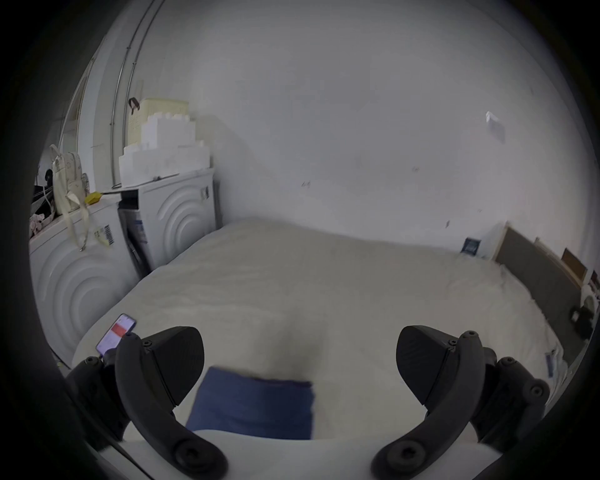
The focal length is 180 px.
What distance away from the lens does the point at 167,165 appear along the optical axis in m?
0.68

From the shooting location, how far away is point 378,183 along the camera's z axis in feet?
3.07

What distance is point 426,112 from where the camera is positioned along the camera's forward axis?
2.205ft

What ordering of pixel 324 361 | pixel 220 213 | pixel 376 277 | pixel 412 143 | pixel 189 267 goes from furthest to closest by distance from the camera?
pixel 220 213 > pixel 412 143 > pixel 376 277 > pixel 189 267 > pixel 324 361

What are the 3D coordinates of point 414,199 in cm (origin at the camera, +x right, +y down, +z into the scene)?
(69.3, -24.7, 91.7)

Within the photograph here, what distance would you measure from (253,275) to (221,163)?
902mm

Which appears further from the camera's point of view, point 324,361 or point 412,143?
point 412,143

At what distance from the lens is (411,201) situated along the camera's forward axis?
0.93 m

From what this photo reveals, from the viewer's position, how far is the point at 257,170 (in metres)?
1.06

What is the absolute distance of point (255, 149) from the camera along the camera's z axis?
1.00m

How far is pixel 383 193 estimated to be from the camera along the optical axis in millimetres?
951

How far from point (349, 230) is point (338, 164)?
1.349 ft

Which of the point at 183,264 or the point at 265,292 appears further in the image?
the point at 183,264

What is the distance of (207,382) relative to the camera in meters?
0.27

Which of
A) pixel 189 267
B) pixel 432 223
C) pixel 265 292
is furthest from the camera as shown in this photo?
pixel 432 223

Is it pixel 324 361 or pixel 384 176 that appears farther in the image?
pixel 384 176

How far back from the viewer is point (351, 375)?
324 mm

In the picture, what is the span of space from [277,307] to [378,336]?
0.31 m

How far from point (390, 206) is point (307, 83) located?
2.903 feet

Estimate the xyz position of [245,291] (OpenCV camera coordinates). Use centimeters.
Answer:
(-18.0, 16.5, 54.6)

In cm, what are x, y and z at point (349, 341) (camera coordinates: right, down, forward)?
(13.1, 26.8, 41.0)

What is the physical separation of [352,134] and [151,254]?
1.20 m

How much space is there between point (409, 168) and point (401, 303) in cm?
76.8
